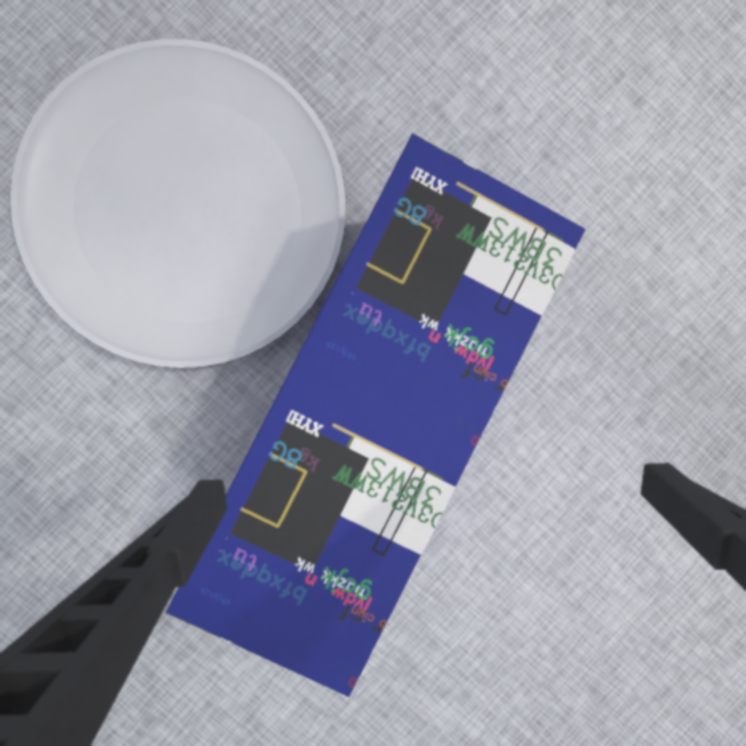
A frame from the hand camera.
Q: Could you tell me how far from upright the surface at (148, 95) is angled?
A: About 70 degrees.
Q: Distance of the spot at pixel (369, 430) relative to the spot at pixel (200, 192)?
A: About 20 cm.
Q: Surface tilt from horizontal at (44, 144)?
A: About 31 degrees.
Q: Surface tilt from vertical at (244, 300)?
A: About 89 degrees.
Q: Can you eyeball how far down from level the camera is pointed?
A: About 86 degrees.
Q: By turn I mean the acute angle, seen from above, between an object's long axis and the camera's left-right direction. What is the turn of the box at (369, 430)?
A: About 63 degrees.
